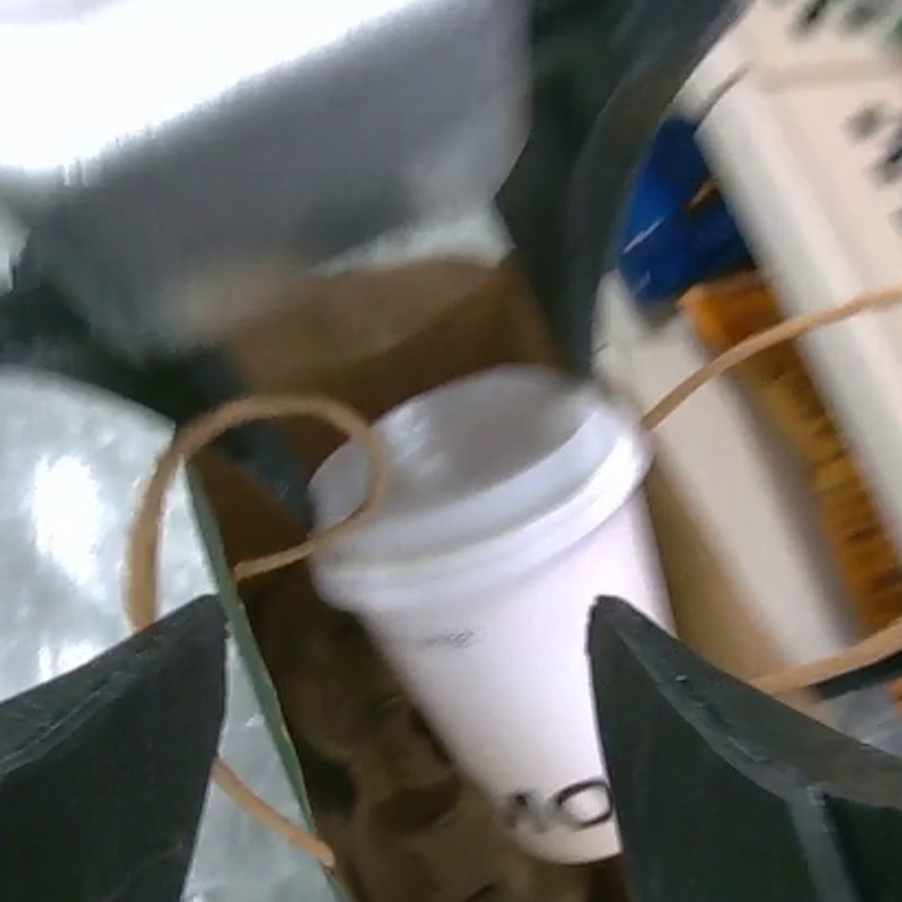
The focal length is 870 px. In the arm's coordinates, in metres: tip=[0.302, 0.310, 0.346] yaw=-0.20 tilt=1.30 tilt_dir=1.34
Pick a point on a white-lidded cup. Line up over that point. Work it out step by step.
White-lidded cup: pixel (512, 521)
Spot straight below the gripper: (357, 798)
Error right in the image ≈ 0.024 m
Error up in the image ≈ 0.031 m
Image right, in the arm's axes = (cos(yaw), sin(yaw)) = (cos(-0.20), sin(-0.20)) = (0.980, -0.199)
Image up, in the arm's axes = (-sin(yaw), cos(yaw)) = (0.199, 0.980)
Move = error right * image right + error up * image up = 0.024 * (0.980, -0.199) + 0.031 * (0.199, 0.980) = (0.030, 0.026) m
Target = tip + move = (0.302, 0.310) + (0.030, 0.026) = (0.332, 0.336) m
Length of the move = sqrt(0.030^2 + 0.026^2) = 0.040 m
Lined up to begin with (within 0.02 m)? 0.040 >= 0.02, so no
